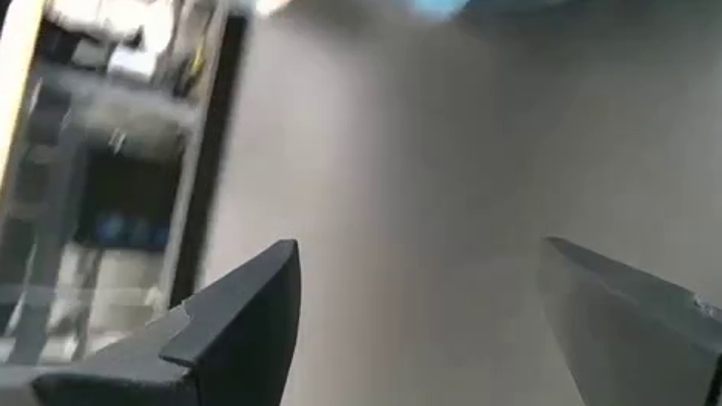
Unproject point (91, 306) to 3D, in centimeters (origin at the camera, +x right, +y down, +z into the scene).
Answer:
(-135.1, 51.7, 255.0)

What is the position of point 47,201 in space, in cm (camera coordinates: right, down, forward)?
(-142.8, -0.9, 229.2)

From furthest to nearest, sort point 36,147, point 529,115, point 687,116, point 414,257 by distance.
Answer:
point 36,147, point 414,257, point 529,115, point 687,116

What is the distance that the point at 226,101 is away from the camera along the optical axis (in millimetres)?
524

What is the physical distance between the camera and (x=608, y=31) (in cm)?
24.0

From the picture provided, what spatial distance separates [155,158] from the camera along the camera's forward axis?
2440 millimetres

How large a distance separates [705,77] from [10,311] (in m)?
2.733

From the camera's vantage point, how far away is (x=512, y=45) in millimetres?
280

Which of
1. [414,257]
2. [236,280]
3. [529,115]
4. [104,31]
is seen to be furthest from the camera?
[104,31]

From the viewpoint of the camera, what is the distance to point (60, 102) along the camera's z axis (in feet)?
7.525

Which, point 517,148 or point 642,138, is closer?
point 642,138

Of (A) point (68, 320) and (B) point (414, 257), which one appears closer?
(B) point (414, 257)

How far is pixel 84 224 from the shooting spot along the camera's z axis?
227.6 cm

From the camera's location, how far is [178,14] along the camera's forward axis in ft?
8.890

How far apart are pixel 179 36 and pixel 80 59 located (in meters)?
0.517

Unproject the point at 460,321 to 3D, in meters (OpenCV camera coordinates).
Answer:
(0.054, 0.064, 0.271)

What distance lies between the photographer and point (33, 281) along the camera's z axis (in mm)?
2303

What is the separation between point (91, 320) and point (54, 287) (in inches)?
10.79

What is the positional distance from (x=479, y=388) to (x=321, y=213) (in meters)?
0.172

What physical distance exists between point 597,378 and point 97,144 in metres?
2.552

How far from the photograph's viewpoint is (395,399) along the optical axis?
11.50 inches

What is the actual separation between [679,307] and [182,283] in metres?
0.502

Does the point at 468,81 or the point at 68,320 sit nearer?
the point at 468,81
